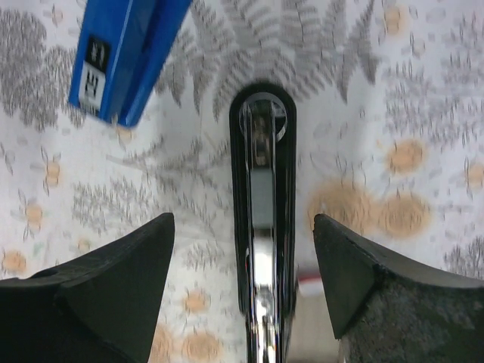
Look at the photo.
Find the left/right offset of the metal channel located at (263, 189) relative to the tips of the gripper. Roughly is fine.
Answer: right: 1 centimeter
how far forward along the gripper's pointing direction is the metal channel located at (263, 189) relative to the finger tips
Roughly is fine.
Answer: approx. 2 centimeters
